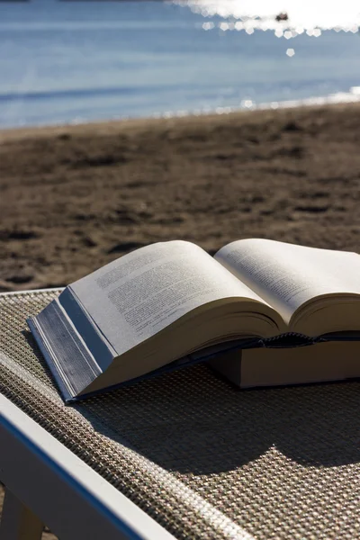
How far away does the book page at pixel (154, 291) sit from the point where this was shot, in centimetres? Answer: About 106.8 cm from the camera.
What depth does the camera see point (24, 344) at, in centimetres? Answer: Estimated at 112.3 cm.
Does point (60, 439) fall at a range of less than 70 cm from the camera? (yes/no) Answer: no
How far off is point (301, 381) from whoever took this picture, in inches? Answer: The camera is 41.9 in from point (301, 381).
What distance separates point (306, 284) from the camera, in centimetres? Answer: Approximately 105.3 cm.
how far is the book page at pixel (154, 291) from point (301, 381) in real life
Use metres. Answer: My estimate is 0.145 m.
